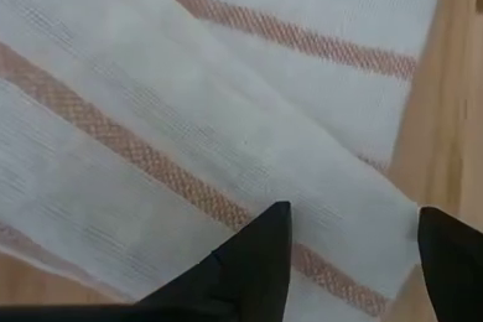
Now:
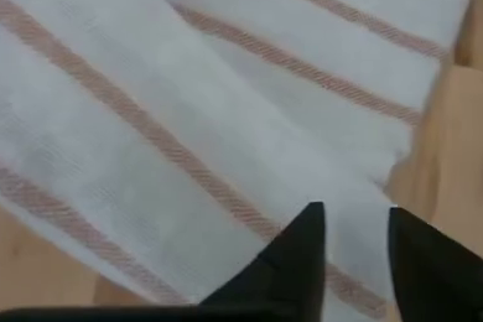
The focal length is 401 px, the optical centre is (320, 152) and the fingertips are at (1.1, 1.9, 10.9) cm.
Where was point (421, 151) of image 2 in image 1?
[437, 133]
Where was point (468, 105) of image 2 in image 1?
out of view
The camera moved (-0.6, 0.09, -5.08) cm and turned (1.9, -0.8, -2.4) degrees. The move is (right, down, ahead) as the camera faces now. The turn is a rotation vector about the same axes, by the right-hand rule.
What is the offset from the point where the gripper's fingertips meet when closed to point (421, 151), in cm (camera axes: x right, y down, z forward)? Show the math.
Match in image 1: (437, 133)
Lens distortion: small
Without the rotation = (437, 133) rotated by (-1.9, 0.8, 2.4) degrees = (443, 151)
Parallax in x = 443 - 421 = 22 px
Pixels from centre = 443 - 320 = 123 px
Depth = (focal length * move right - pixels from centre * move ahead) / parallax = (401 * (-0.6) - 123 * (-5.08)) / 22 = (-240.6 - (-624.84)) / 22 = 384.24 / 22 = 17.5 cm
Right of the camera = (x - centre x) * depth / focal length = (421 - 320) * 17.5 / 401 = 4.4 cm
Down from the camera = (y - centre y) * depth / focal length = (151 - 152) * 17.5 / 401 = 0.0 cm
From the fingertips = (right, down, depth) - fingertips = (4.4, 0.0, 17.5) - (1.1, 1.9, 10.9) = (3.3, -1.9, 6.6) cm
Between the fingers? no
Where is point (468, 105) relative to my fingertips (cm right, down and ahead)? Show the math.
Match in image 1: out of view, so can't triangulate
Depth by eye ~ 17.9 cm
Right of the camera = (x - centre x) * depth / focal length = (468 - 320) * 17.9 / 401 = 6.6 cm
Down from the camera = (y - centre y) * depth / focal length = (105 - 152) * 17.9 / 401 = -2.1 cm
From the fingertips = (right, down, depth) - fingertips = (6.6, -2.1, 17.9) - (1.1, 1.9, 10.9) = (5.5, -4.0, 7.0) cm
Between the fingers? no
